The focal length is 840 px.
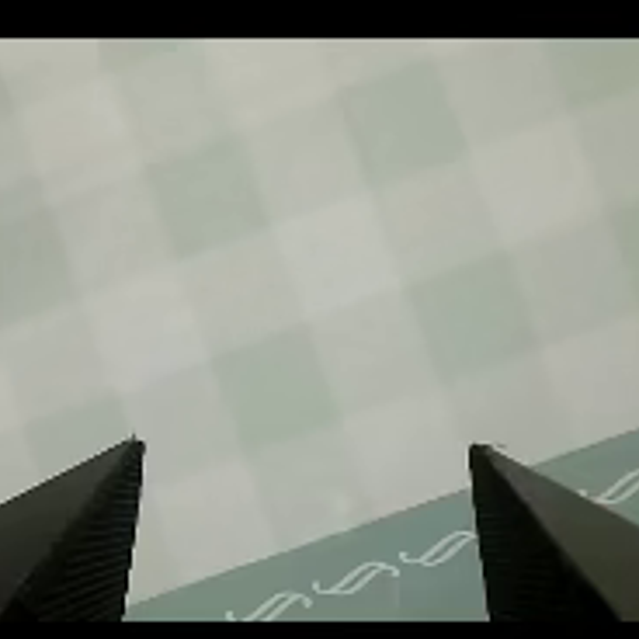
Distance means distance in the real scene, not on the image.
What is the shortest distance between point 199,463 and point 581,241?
165 millimetres

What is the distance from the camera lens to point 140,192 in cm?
32.1

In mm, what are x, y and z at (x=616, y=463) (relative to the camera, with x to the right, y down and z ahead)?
(109, 53, 306)

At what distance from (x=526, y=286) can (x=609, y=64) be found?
8.7 centimetres

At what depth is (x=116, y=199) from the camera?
0.322m

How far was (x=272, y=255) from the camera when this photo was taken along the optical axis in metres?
0.317

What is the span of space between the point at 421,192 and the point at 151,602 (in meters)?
0.187

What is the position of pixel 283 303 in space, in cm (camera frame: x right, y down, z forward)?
(-1.4, -0.6, 31.6)

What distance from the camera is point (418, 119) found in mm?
315

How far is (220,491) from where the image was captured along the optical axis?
31.6cm

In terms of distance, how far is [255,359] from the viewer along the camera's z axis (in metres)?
0.316

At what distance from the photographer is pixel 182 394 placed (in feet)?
1.042

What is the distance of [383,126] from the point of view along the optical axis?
1.035ft

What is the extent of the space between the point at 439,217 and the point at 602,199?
6.0cm

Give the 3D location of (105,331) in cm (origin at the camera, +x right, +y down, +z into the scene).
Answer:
(-8.2, 0.5, 32.0)

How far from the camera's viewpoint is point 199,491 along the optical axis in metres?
0.316

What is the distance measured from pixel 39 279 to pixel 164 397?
0.067 meters

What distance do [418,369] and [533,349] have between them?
0.140 feet
